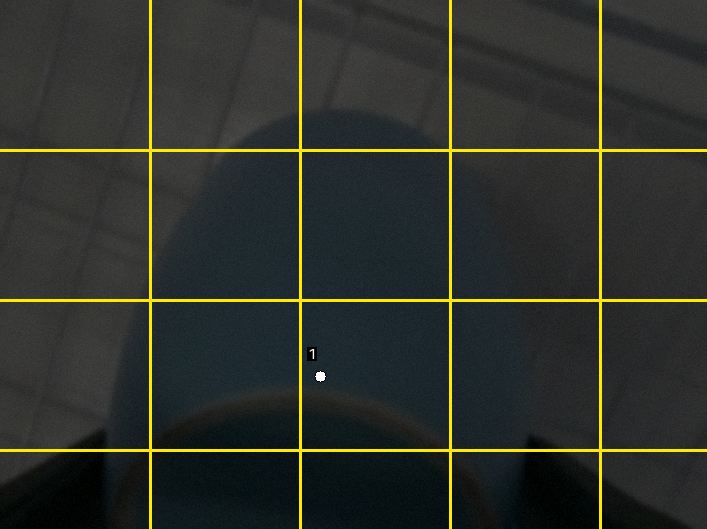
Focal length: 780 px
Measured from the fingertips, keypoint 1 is 4.6 cm away.
